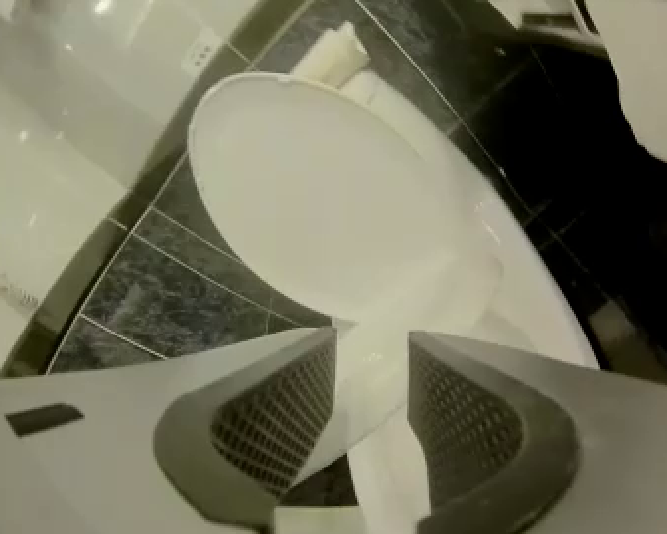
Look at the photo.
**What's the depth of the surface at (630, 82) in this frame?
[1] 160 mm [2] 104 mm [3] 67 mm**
1

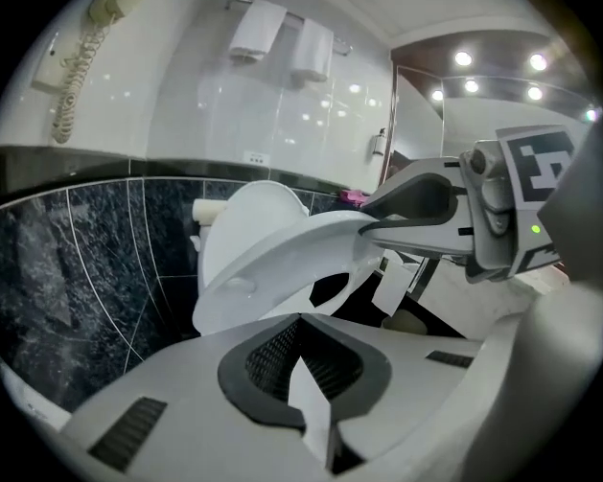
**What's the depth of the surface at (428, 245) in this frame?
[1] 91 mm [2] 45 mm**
1

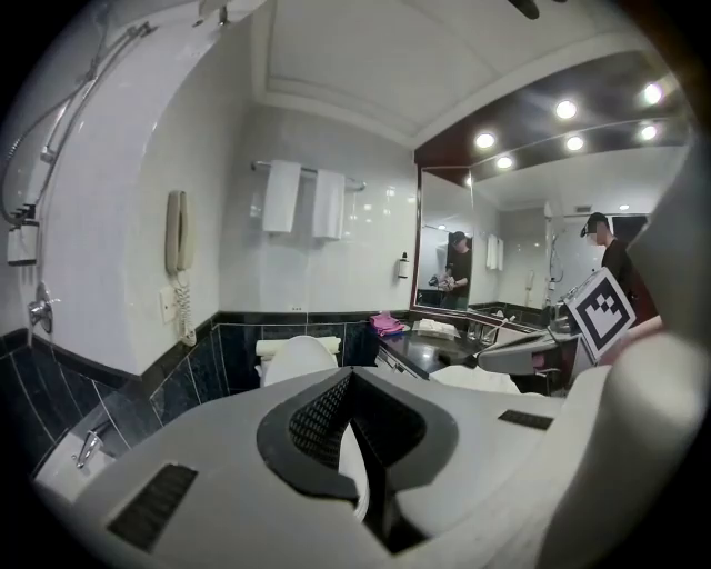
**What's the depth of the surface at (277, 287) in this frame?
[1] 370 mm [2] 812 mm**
2

